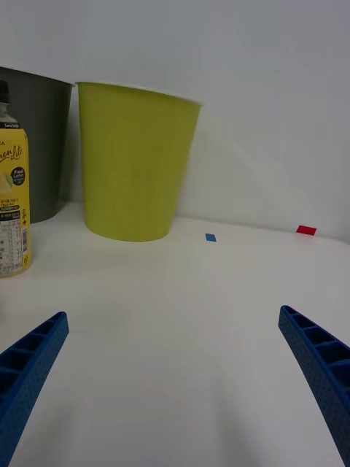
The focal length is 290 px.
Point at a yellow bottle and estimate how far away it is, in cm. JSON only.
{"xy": [12, 201], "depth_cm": 29.9}
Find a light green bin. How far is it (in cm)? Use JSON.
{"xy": [135, 160], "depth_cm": 41.5}
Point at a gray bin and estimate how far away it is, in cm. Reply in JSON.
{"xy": [34, 139], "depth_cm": 42.8}
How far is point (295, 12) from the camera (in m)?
0.489
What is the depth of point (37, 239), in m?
0.430
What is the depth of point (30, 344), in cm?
12.4
